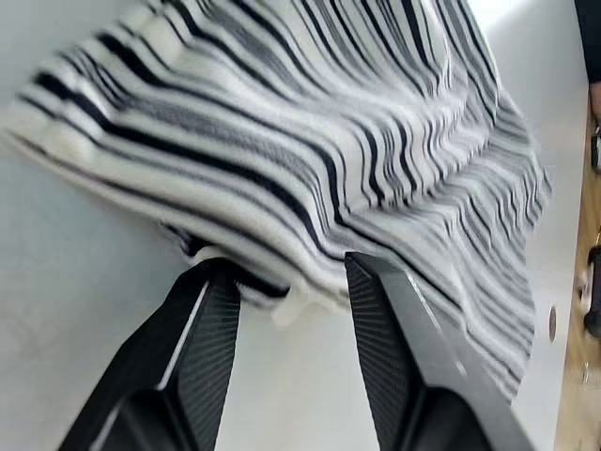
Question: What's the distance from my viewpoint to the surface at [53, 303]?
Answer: About 7.8 centimeters

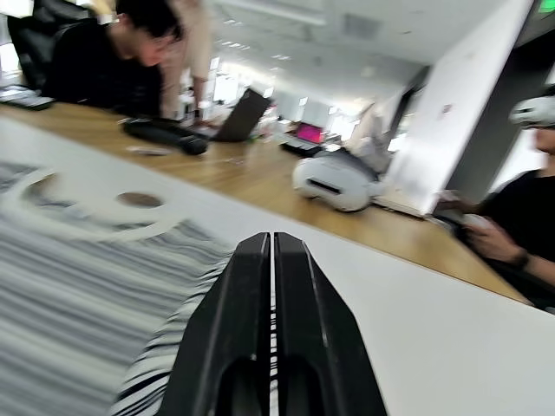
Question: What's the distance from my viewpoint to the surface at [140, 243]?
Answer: About 23.3 centimeters

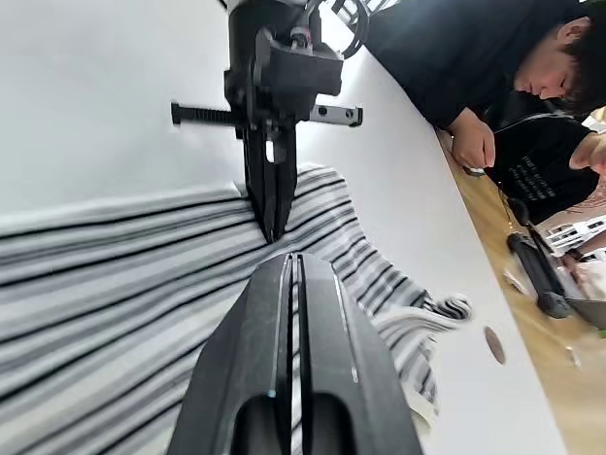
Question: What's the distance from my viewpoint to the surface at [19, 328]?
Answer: About 10.8 centimeters

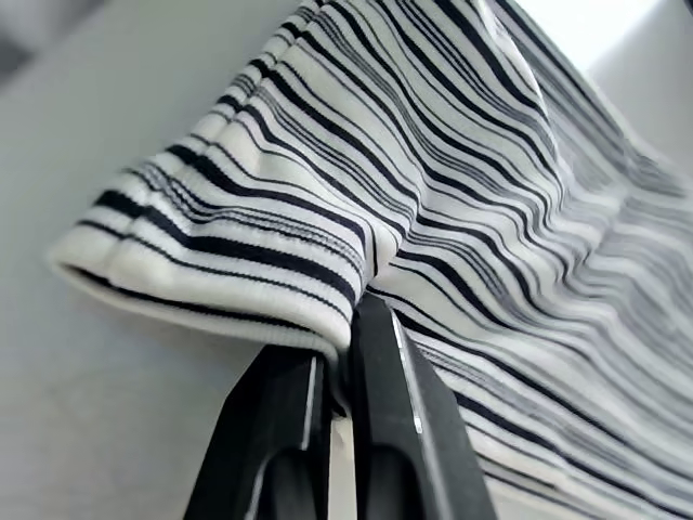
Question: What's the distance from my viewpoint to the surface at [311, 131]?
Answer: About 9.5 centimeters

